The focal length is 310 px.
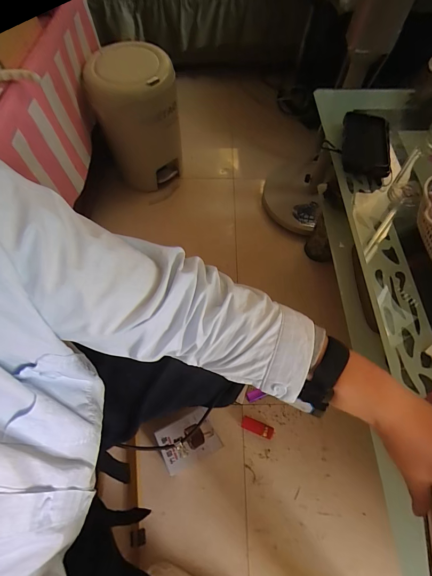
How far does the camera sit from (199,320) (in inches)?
11.22

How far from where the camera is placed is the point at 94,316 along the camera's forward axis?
23.7cm

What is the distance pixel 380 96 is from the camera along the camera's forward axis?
0.637m

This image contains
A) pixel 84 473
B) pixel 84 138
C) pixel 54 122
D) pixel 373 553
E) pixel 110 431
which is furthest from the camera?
pixel 84 138

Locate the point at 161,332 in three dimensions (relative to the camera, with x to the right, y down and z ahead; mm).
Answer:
(-48, 39, 272)

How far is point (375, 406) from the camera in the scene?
290 millimetres

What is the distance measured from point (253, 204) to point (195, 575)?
950mm

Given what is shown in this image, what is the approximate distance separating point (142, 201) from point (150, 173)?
0.107 meters

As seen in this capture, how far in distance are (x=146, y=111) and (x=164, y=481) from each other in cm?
91.4

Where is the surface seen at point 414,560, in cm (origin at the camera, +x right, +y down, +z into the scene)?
(37.1, 50.8, 57.9)

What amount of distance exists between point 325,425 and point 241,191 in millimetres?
817

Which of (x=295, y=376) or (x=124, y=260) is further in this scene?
(x=295, y=376)

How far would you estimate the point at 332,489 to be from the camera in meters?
0.659

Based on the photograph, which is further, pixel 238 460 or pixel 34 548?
pixel 238 460

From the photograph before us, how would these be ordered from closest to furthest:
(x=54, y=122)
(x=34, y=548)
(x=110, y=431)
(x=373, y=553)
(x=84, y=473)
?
(x=34, y=548) < (x=84, y=473) < (x=110, y=431) < (x=373, y=553) < (x=54, y=122)

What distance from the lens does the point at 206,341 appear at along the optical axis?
0.299m

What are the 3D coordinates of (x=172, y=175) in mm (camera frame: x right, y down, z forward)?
(-144, -370, 1019)

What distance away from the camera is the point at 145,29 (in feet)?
3.606

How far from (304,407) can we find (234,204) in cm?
80.3

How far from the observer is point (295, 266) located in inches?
38.37

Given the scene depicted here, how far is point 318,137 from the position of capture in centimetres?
104.4

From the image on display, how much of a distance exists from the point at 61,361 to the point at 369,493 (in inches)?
27.68

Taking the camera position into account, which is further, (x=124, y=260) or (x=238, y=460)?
(x=238, y=460)
